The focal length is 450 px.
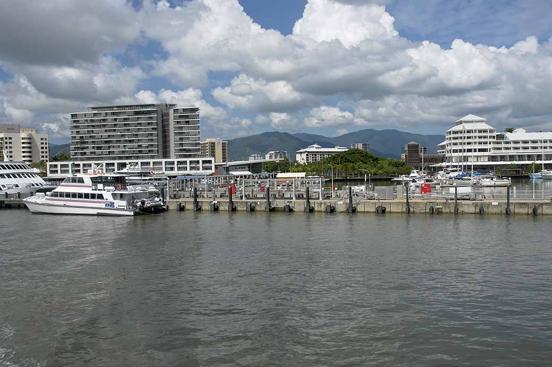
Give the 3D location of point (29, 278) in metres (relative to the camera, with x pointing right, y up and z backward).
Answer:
(-12.96, -4.99, -23.47)

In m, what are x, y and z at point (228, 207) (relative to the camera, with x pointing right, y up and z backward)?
(-5.62, -2.82, -53.06)

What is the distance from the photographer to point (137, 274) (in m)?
24.0

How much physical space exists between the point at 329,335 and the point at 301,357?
1840 mm

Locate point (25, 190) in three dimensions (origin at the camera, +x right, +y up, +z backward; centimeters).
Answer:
(-3971, -115, -7071)

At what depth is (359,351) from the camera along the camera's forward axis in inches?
564

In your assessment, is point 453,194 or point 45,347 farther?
point 453,194

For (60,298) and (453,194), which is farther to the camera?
(453,194)

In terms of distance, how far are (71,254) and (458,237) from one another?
26.9 metres

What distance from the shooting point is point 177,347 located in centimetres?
1490

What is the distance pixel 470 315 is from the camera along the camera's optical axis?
17.1 metres

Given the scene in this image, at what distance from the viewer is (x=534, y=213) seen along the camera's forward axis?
140 feet

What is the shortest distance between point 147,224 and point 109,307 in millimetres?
25845

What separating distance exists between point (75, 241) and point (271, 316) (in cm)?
2273

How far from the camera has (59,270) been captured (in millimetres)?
25114

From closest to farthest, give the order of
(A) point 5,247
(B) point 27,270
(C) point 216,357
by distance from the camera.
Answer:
(C) point 216,357, (B) point 27,270, (A) point 5,247

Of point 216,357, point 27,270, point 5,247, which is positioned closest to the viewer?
point 216,357

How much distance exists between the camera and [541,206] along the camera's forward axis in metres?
42.7

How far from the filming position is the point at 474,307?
17866 mm

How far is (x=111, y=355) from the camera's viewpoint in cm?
1434

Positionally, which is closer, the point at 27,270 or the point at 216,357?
the point at 216,357

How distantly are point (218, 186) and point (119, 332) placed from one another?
54.6 meters

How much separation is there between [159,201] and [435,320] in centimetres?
4196
